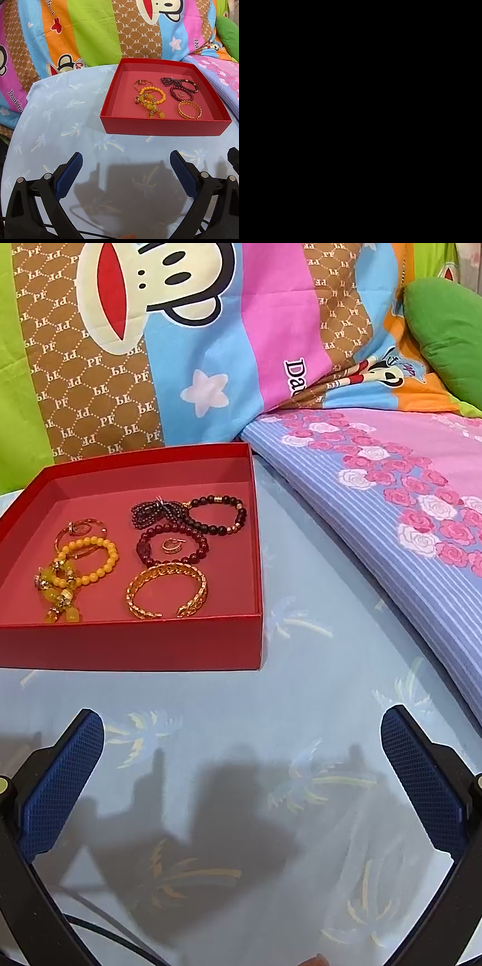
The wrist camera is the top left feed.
The table at (60, 128) — depth in m? Number only. 0.229
Is the shallow red box at (162, 127) in front of pixel (53, 116), as seen from the camera? (yes/no) yes
closer to camera: pixel (176, 35) or pixel (176, 134)? pixel (176, 134)
How much extra depth does pixel (45, 62) have over pixel (70, 32) in m? Number only. 0.070
Work out whether pixel (211, 62) or pixel (212, 118) is the more distant one. pixel (211, 62)
